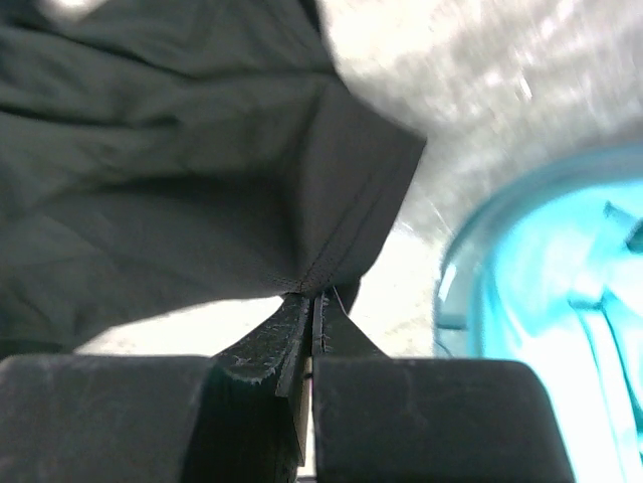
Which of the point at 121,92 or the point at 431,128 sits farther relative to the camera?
the point at 121,92

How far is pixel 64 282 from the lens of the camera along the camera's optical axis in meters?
0.343

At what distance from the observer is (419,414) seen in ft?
0.102

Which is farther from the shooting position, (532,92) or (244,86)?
(244,86)

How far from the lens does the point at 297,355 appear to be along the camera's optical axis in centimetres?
8.2

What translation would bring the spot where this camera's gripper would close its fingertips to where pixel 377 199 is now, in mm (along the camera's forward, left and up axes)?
(93, -34, 43)

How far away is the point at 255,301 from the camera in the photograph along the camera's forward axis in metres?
0.327

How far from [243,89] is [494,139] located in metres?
0.161

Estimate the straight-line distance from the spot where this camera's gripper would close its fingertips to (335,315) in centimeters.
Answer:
4.3

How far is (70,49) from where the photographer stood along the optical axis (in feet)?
0.872

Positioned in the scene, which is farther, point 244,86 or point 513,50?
point 244,86

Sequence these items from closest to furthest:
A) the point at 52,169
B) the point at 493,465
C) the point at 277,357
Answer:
1. the point at 493,465
2. the point at 277,357
3. the point at 52,169

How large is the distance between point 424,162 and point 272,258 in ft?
0.391

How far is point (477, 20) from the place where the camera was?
22.1 centimetres

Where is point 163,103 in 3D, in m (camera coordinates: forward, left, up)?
(0.267, 0.113, 0.093)

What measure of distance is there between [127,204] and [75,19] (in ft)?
0.424

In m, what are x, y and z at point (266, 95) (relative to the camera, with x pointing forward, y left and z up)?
(0.254, 0.041, 0.093)

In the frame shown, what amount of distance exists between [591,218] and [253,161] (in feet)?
0.691

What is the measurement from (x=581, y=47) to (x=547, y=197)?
10.7 cm

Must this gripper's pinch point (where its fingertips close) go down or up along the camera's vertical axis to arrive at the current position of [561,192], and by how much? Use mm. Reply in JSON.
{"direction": "up", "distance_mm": 38}

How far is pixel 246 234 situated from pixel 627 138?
23.9cm

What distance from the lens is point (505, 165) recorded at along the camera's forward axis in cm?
24.4

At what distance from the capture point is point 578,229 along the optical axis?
22.4cm

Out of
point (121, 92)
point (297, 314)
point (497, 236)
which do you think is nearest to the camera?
point (297, 314)

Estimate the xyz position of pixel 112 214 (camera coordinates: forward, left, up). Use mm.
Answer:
(299, 166, 19)

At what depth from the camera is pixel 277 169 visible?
27.0 centimetres

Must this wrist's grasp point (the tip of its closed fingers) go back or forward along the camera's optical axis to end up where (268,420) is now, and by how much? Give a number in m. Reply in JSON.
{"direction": "back", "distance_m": 0.097}
